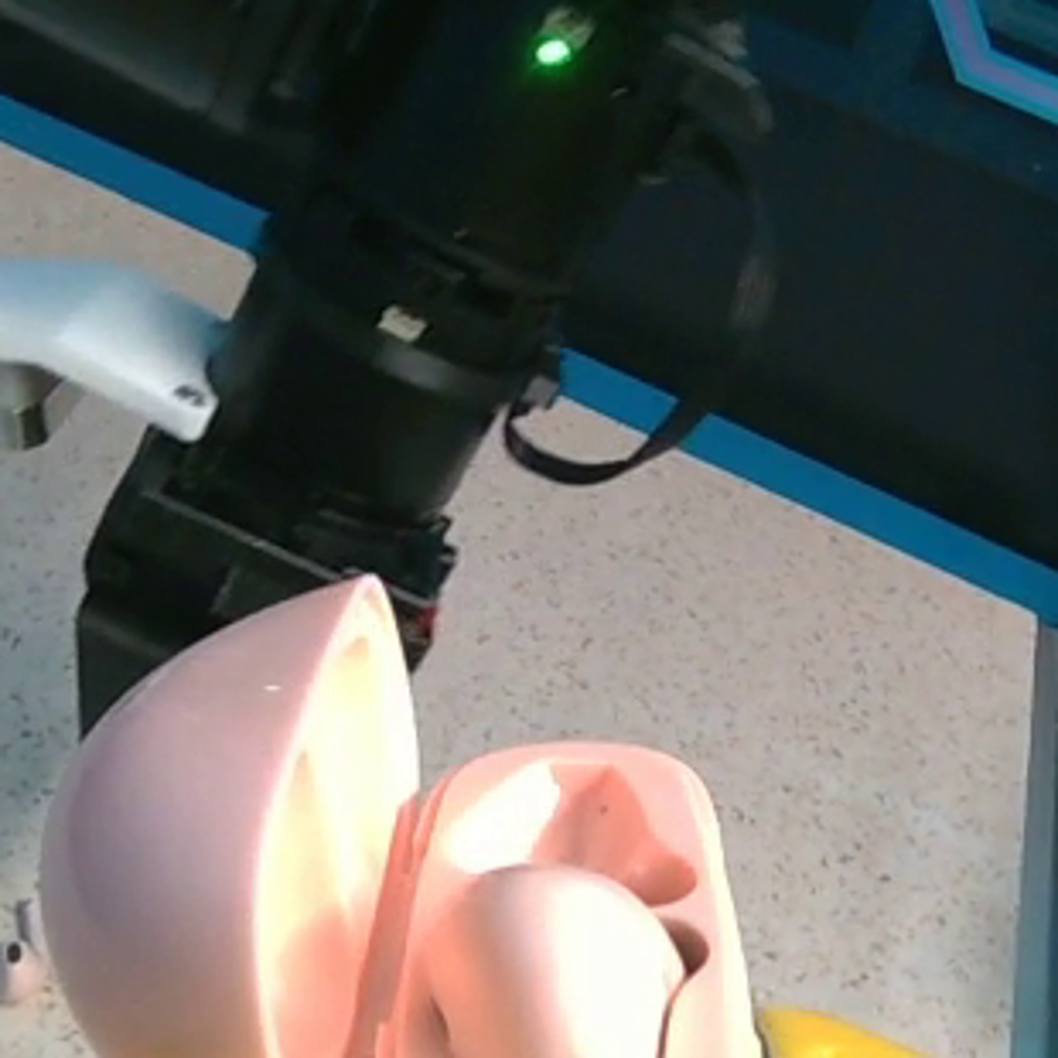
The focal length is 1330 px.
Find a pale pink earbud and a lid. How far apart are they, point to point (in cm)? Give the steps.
Pale pink earbud: at (554, 974), depth ≈ 6.5 cm
Lid: at (230, 807), depth ≈ 6.4 cm
Difference in the image plane ≈ 1.8 cm
Depth difference = 6.5 - 6.4 = 0.1 cm
Straight-line distance = √(difference in the image plane² + depth difference²) = √(1.8² + 0.1²) = 1.8 cm
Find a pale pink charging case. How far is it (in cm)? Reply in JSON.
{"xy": [254, 871], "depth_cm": 6.1}
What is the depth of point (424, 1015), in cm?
7.1
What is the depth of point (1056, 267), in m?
0.642
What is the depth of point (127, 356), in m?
0.252
